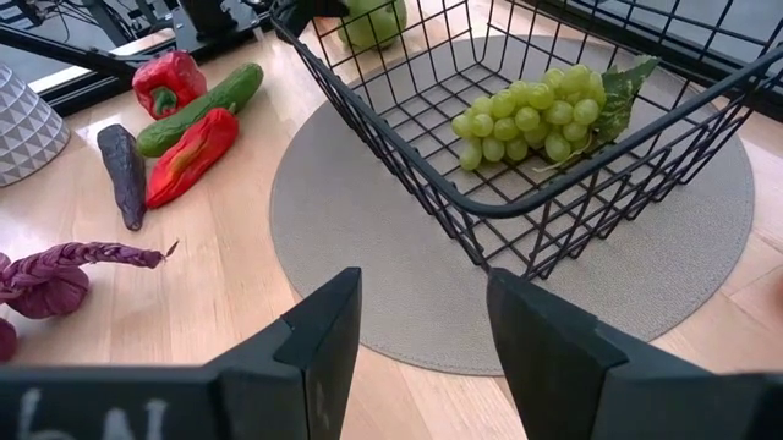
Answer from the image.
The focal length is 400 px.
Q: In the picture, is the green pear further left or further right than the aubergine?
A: right
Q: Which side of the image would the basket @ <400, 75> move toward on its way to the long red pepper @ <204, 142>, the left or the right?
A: left
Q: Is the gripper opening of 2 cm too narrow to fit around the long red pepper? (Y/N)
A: Y.
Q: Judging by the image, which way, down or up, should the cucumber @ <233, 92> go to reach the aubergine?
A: down
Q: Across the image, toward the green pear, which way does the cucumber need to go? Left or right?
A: right
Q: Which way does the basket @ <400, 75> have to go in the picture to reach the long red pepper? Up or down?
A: down
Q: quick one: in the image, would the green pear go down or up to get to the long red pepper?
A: down
